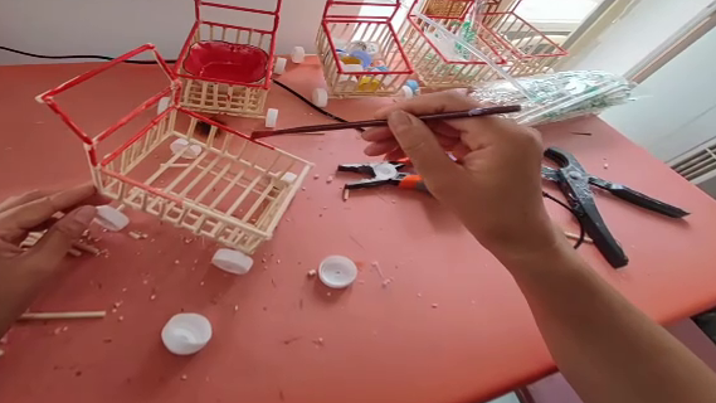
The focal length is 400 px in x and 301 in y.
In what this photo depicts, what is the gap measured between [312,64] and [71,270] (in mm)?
431

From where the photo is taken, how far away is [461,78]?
0.54m

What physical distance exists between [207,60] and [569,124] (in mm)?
525

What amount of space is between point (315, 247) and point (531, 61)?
1.707ft

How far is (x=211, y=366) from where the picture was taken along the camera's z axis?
30.8 centimetres

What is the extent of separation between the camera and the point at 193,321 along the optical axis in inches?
12.07

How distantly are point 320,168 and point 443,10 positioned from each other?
0.49m

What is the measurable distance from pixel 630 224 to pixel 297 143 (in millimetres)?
399

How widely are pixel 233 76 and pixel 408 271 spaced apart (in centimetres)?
33.1

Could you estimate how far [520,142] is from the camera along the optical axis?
8.55 inches

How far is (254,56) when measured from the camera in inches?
17.25

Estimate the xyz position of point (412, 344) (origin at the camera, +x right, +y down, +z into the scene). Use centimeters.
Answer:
(3.9, 14.0, 35.2)

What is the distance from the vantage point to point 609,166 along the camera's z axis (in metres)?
0.57

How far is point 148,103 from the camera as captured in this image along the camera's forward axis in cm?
26.5

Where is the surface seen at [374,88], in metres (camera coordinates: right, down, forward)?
(0.021, -0.189, 0.489)

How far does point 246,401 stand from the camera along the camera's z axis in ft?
1.00

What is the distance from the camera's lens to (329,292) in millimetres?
360

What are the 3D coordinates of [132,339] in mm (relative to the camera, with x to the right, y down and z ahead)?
(-163, 129, 306)
